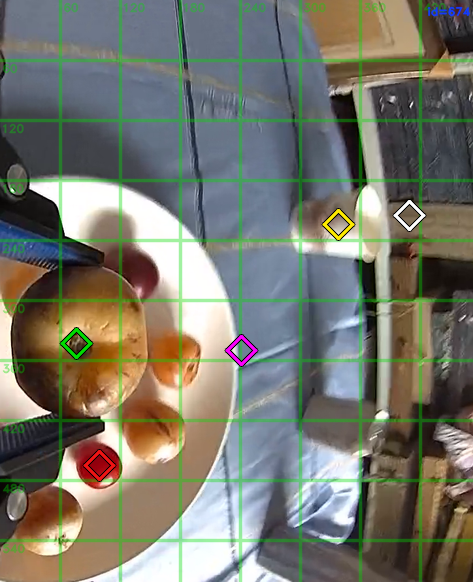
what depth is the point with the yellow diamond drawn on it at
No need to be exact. 39 centimetres.
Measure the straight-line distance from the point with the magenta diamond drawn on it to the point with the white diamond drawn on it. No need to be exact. 102 centimetres.
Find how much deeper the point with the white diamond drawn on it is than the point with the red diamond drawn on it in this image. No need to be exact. 96 centimetres.
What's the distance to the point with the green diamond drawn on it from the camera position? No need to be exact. 10 centimetres.
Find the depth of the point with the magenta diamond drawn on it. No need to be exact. 37 centimetres.
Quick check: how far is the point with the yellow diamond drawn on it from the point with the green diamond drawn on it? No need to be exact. 33 centimetres.
